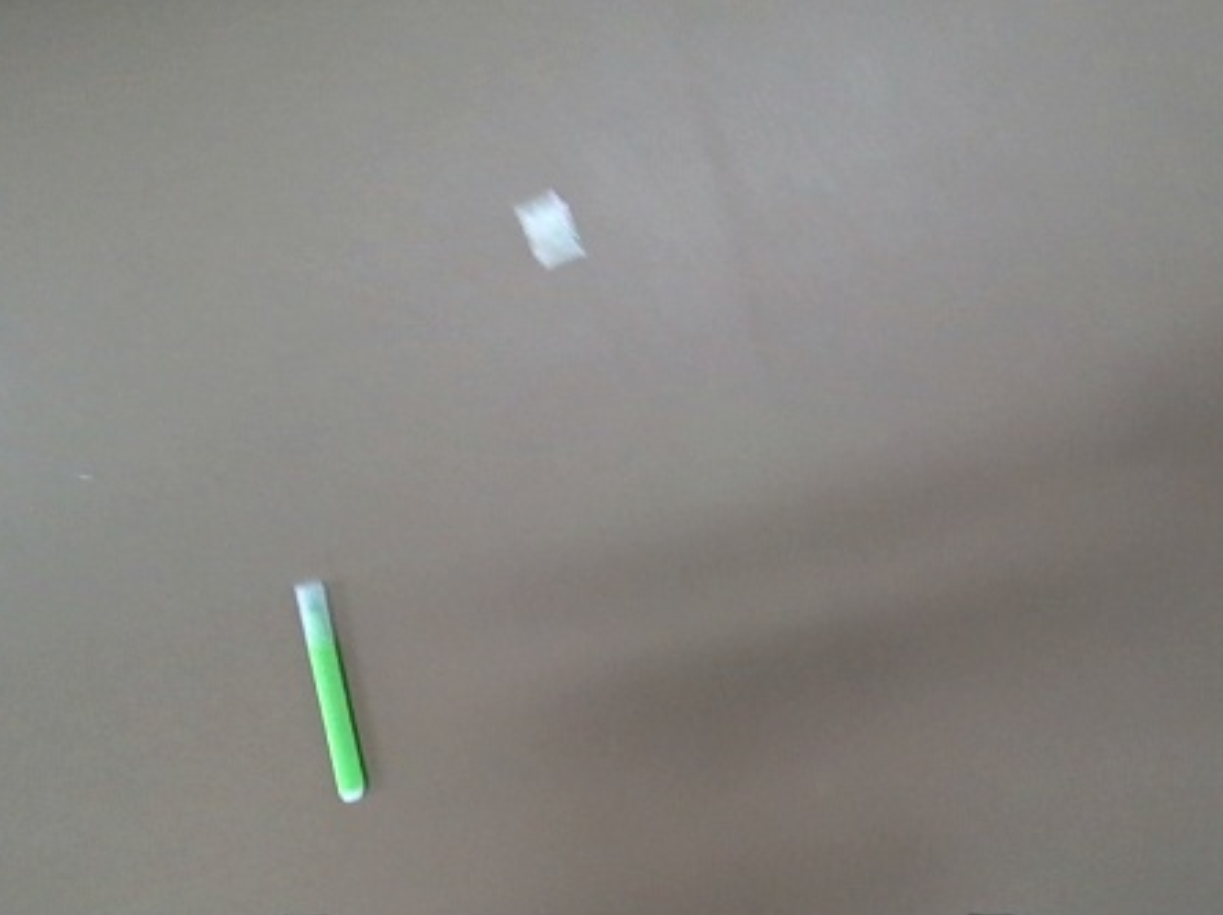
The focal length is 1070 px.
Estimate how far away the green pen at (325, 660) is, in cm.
64.2
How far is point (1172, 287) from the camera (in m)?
0.552
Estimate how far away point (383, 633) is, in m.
0.615
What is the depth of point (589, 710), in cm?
61.8
